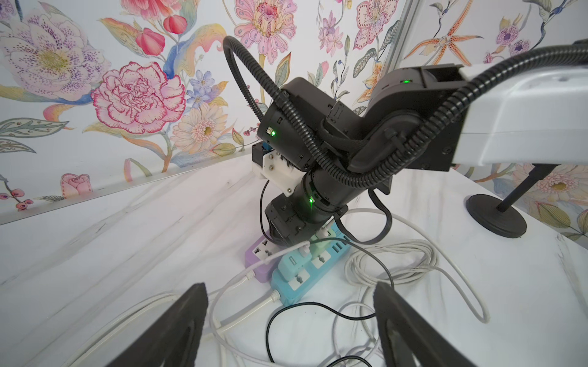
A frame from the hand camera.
(1) how much distance between gripper fingers and the purple power strip at column 262, row 249
Solution: 9.9 in in a straight line.
(2) Please report the distance between the lens and the teal power strip at column 292, row 288.
Solution: Depth: 11.7 in.
(3) How far does the teal power strip at column 292, row 288 sit to either side of the jaws?
Solution: Should be 0.1 in right.
